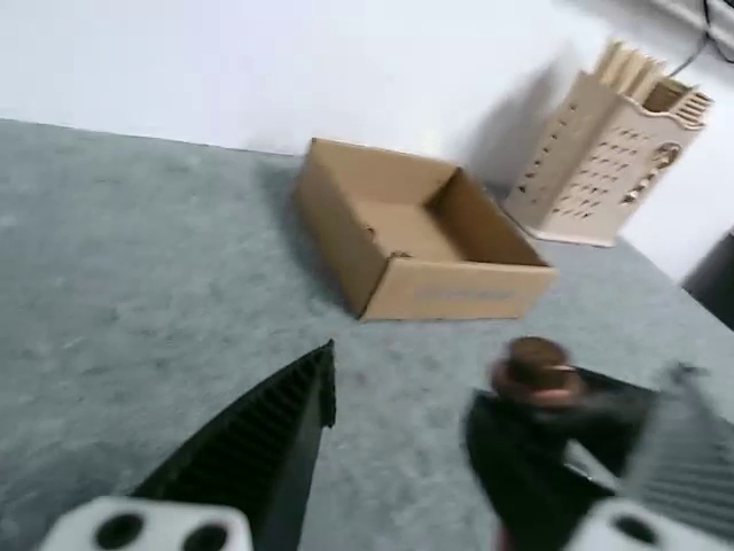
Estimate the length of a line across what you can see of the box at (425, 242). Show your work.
Real size ≈ 18.5 cm
Opposite edges: (308, 223), (545, 263)
Apparent size = √((545 - 308)² + (263 - 223)²) = 240 px
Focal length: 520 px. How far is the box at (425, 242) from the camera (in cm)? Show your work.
Distance from the camera = focal length × real size / apparent size = 520 × 18.5 / 240 = 40.1 cm
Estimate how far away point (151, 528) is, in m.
0.070
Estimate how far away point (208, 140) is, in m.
0.449
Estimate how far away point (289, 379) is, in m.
0.117
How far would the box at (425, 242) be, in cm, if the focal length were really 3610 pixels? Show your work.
Distance from the camera = focal length × real size / apparent size = 3610 × 18.5 / 240 = 278.3 cm
